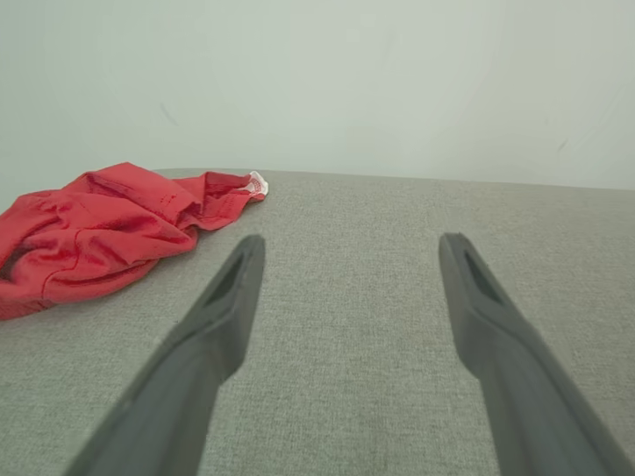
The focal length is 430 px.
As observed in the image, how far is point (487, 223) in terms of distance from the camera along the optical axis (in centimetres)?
36.4

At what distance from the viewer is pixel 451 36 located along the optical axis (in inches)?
21.47

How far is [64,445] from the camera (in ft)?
0.697

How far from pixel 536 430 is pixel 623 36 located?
0.655 m

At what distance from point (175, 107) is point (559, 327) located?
0.582 meters

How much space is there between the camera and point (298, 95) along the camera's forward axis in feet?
1.992

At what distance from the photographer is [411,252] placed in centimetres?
32.7

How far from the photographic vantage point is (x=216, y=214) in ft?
1.249

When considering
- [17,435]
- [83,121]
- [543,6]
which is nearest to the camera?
[17,435]

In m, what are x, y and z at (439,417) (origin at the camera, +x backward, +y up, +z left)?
(-0.213, -0.092, -0.062)

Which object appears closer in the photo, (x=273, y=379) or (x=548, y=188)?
(x=273, y=379)

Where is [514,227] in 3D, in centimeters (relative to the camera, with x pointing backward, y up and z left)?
(-35.9, 1.0, -17.1)

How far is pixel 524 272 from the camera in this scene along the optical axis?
30.1 cm

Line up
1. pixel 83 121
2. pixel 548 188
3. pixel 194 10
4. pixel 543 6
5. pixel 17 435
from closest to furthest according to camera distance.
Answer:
pixel 17 435 < pixel 548 188 < pixel 543 6 < pixel 194 10 < pixel 83 121

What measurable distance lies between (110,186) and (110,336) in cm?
11.6

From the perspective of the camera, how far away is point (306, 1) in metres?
0.549

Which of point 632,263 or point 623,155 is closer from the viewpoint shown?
point 632,263

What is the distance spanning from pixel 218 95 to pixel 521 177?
466 millimetres

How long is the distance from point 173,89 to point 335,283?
1.533 ft

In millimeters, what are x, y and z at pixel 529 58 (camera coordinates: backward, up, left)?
(-545, 242, -283)

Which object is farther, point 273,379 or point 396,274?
point 396,274

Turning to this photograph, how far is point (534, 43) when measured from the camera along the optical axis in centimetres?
53.6

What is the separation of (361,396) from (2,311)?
0.241 meters
